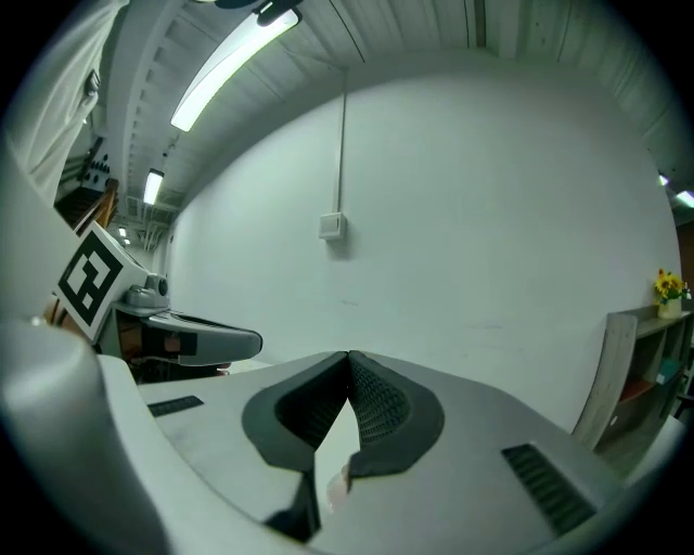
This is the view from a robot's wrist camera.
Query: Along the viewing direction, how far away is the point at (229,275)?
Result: 36.0 in
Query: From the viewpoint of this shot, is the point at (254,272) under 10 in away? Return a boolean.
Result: false
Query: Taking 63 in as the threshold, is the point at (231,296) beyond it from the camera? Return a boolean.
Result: false
